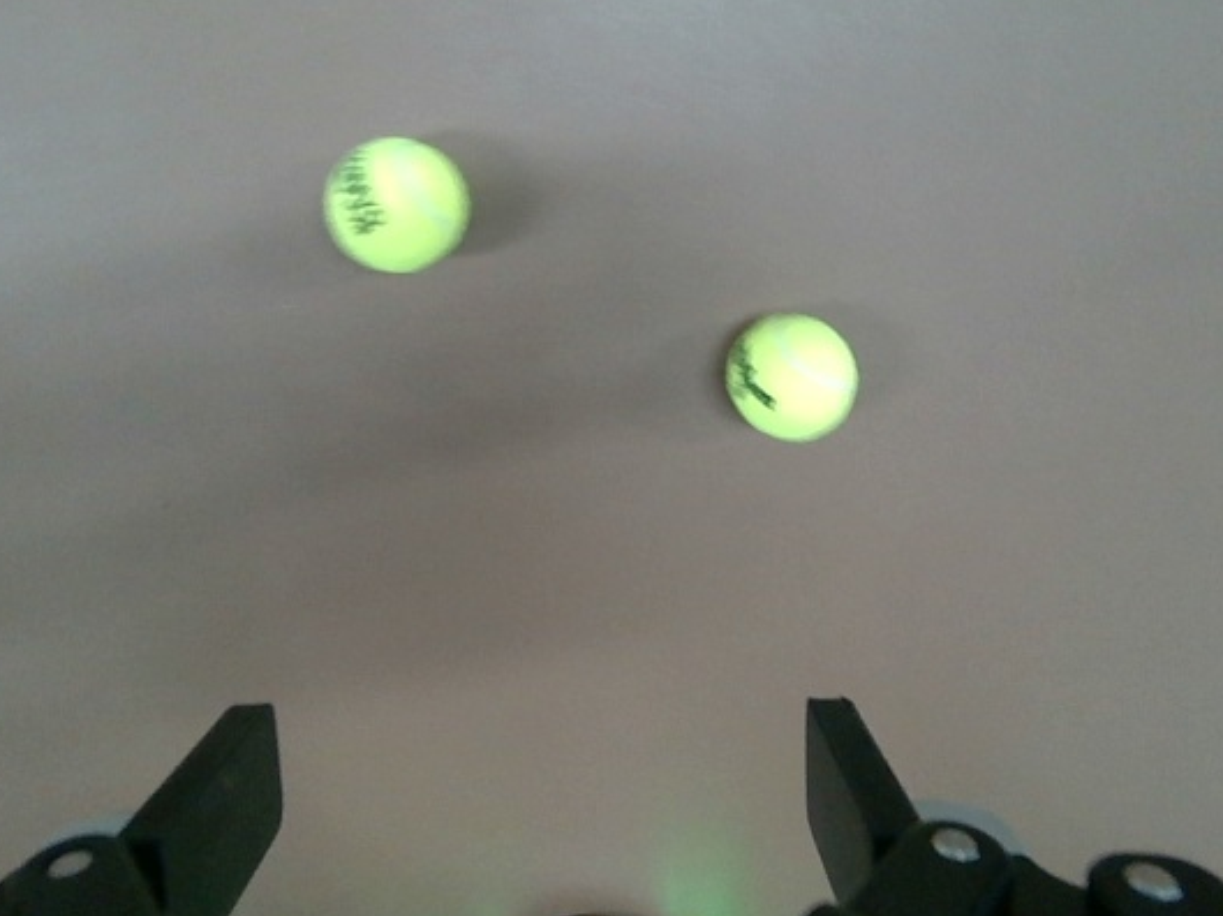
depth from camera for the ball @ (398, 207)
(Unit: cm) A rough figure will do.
Approx. 43 centimetres

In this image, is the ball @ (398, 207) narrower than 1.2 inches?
No

